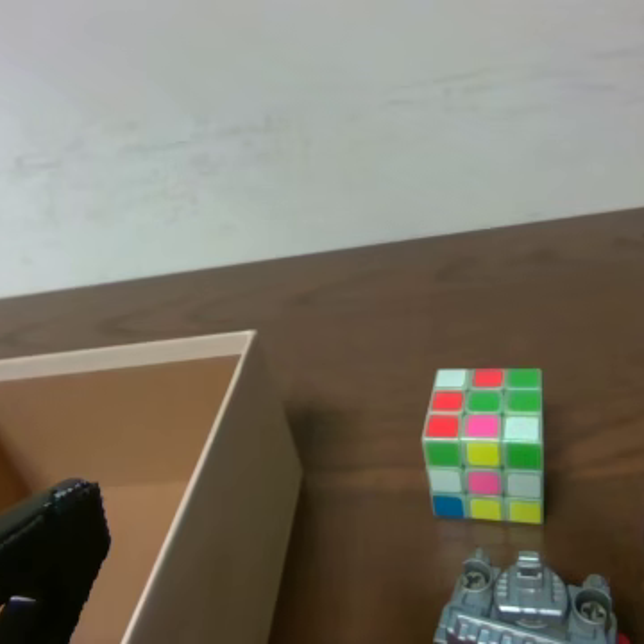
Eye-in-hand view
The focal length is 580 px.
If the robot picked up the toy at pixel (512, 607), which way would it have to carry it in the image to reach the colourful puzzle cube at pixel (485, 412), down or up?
Up.
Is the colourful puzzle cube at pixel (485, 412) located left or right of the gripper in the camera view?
Right.
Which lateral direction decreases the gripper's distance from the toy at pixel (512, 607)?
Right.
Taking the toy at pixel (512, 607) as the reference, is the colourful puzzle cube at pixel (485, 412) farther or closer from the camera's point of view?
Farther.
